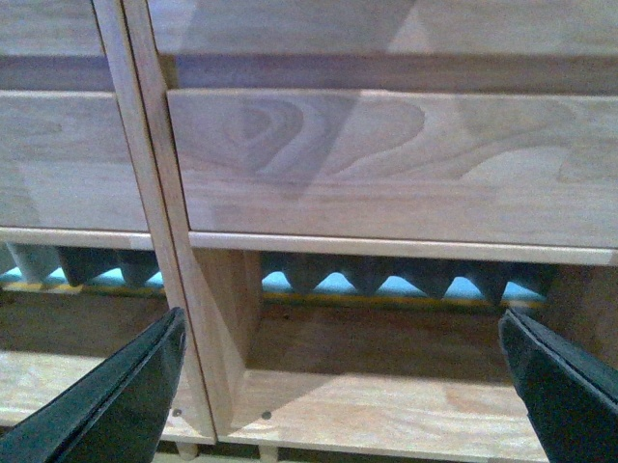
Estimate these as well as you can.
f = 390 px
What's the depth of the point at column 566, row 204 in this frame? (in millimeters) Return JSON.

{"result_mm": 338}

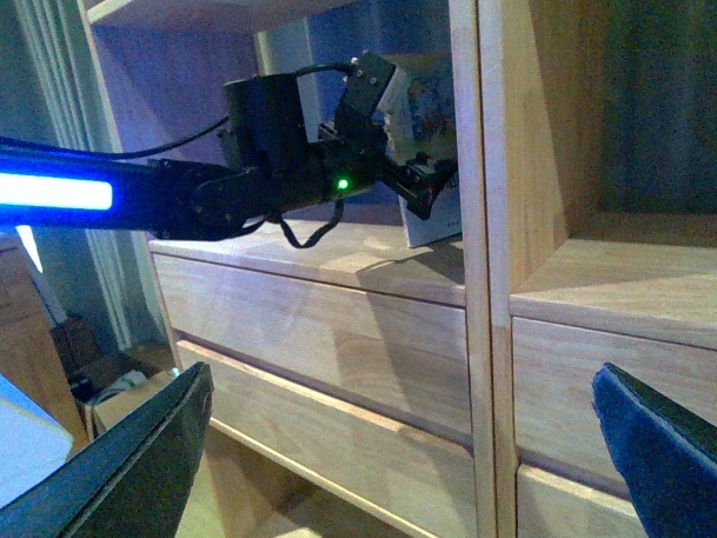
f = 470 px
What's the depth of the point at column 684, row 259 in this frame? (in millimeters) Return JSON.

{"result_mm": 406}

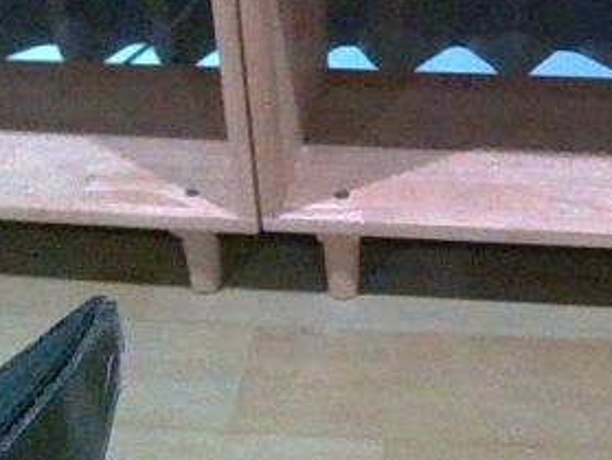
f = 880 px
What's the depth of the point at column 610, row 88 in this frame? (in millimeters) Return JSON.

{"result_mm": 971}

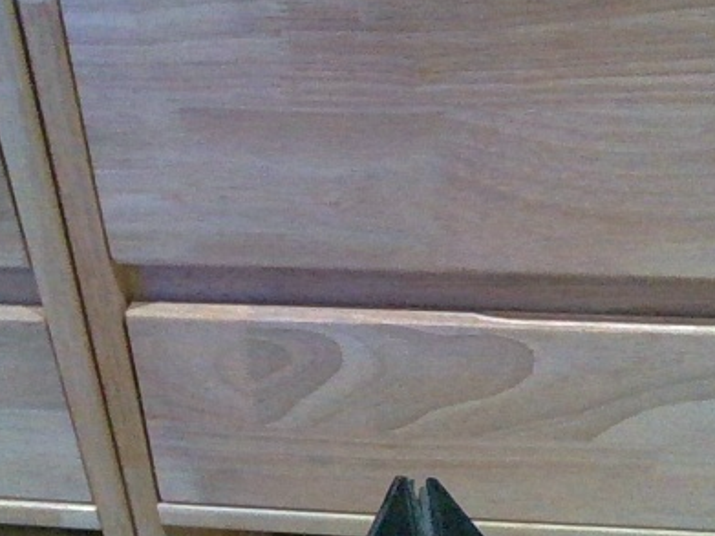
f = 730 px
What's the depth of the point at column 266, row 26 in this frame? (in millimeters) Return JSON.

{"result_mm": 307}

